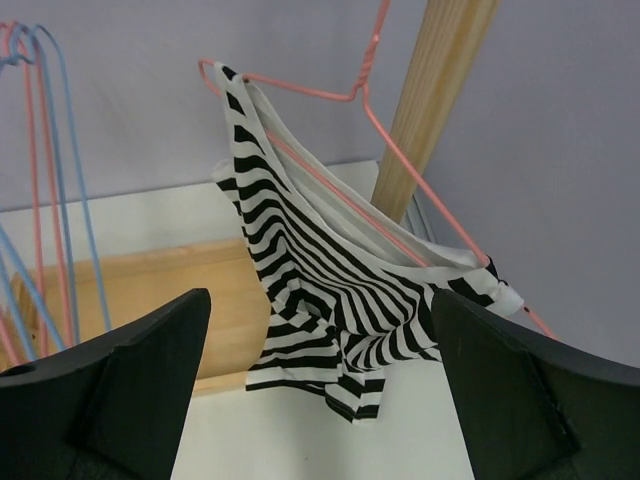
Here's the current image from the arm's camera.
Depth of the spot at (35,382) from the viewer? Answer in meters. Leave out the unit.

0.063

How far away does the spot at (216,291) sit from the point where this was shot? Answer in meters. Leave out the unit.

0.668

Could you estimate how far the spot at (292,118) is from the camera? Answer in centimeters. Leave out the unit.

67.6

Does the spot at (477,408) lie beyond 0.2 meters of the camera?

No

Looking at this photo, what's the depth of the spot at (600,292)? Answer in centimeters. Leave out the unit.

40.7

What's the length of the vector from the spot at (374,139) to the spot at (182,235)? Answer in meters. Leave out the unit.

0.411

